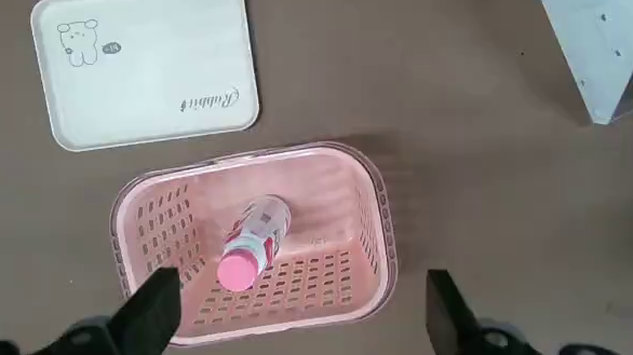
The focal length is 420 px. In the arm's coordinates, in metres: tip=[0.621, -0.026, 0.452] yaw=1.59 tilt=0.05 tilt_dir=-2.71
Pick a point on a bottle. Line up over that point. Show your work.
Bottle: pixel (255, 239)
Spot straight below the gripper: (334, 150)
Gap right in the picture ≈ -0.081 m
Gap up in the picture ≈ -0.079 m
Picture right, in the arm's axes = (cos(yaw), sin(yaw)) = (cos(1.59), sin(1.59)) = (-0.019, 1.000)
Picture up, in the arm's axes = (-sin(yaw), cos(yaw)) = (-1.000, -0.019)
Move = gap right × picture right + gap up × picture up = -0.081 × (-0.019, 1.000) + (-0.079) × (-1.000, -0.019) = (0.081, -0.079) m
New position = tip + move = (0.621, -0.026) + (0.081, -0.079) = (0.702, -0.105) m
Length of the move = √(0.081² + (-0.079)²) = 0.113 m
Lined up before moving (within 0.02 m)? 0.113 ≥ 0.02, so no
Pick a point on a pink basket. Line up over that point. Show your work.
Pink basket: pixel (332, 274)
Spot straight below the gripper: (334, 150)
Gap right in the picture ≈ -0.001 m
Gap up in the picture ≈ -0.155 m
Picture right, in the arm's axes = (cos(yaw), sin(yaw)) = (cos(1.59), sin(1.59)) = (-0.019, 1.000)
Picture up, in the arm's axes = (-sin(yaw), cos(yaw)) = (-1.000, -0.019)
Move = gap right × picture right + gap up × picture up = -0.001 × (-0.019, 1.000) + (-0.155) × (-1.000, -0.019) = (0.155, 0.002) m
New position = tip + move = (0.621, -0.026) + (0.155, 0.002) = (0.776, -0.024) m
Length of the move = √(0.155² + 0.002²) = 0.155 m
Lined up before moving (within 0.02 m)? 0.155 ≥ 0.02, so no
